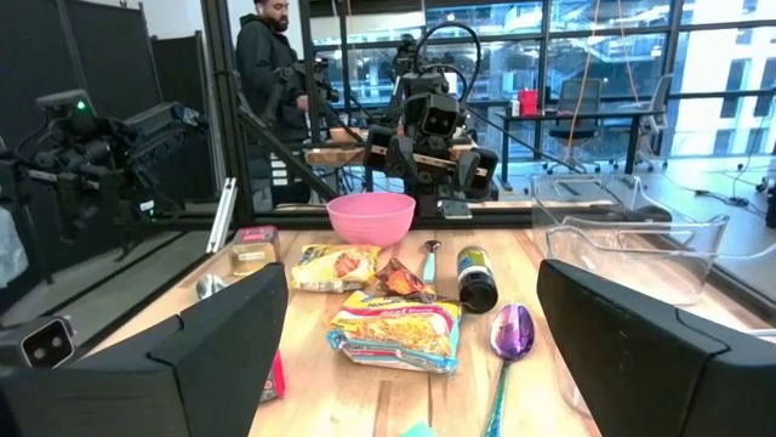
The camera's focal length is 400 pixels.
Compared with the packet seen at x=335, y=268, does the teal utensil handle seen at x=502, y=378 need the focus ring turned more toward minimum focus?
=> yes
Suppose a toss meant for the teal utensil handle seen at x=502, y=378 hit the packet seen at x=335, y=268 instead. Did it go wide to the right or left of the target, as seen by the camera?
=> left
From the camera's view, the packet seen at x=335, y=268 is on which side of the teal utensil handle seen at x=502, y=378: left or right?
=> left
